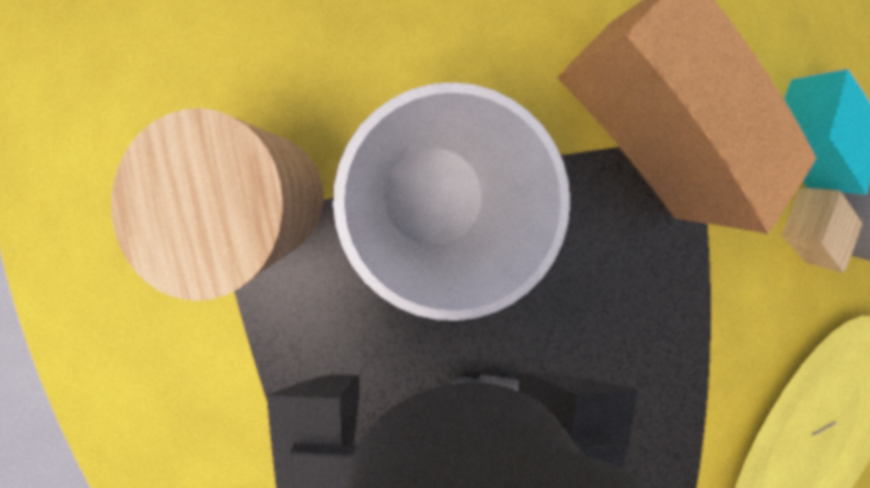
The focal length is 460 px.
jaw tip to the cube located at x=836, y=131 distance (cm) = 24.8
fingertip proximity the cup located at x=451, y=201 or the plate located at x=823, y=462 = cup
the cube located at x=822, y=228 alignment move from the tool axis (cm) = right: 23.1, up: 6.6
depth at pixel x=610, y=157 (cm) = 21.0
